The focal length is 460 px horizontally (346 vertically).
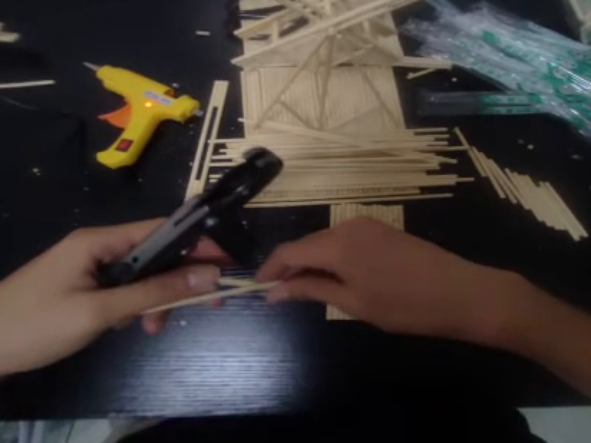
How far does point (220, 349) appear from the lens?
1.925 ft

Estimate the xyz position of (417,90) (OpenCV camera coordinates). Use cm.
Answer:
(12.3, -17.3, 42.2)

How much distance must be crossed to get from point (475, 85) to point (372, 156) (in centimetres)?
15.7

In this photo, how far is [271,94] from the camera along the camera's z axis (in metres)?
0.420

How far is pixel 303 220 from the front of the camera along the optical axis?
0.409m

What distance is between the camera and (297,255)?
285 millimetres

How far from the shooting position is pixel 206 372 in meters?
0.581

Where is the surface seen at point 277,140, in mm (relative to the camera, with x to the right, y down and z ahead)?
(-15, -98, 406)

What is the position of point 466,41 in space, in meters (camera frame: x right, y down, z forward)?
(0.175, -0.241, 0.409)

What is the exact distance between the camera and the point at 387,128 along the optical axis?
0.408 meters

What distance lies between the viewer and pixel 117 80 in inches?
16.39

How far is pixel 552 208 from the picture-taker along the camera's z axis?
399mm

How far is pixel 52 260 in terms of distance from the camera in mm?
259
